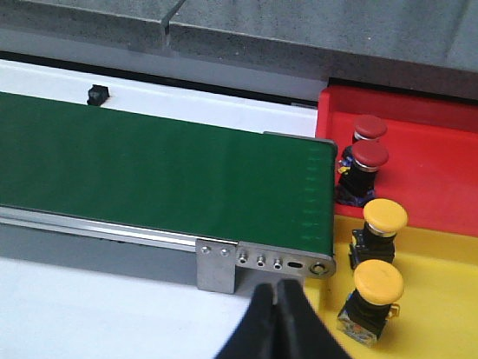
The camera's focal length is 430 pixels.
- Between the red button seen at x=370, y=126 and the red tray seen at x=469, y=169, what's closest to the camera?
(A) the red button (B) the red tray
- A
- Could you tell me the width of the red button seen at x=370, y=126?
(A) 0.068 m (B) 0.018 m (C) 0.035 m (D) 0.131 m
- C
- Planning a pinch grasp on the yellow button seen at x=378, y=282: how wide is it?
(A) 0.036 m (B) 0.067 m
- A
- I want to know how far the yellow tray seen at x=467, y=349 is from the camera.
(A) 0.365 m (B) 0.047 m (C) 0.094 m (D) 0.185 m
- A
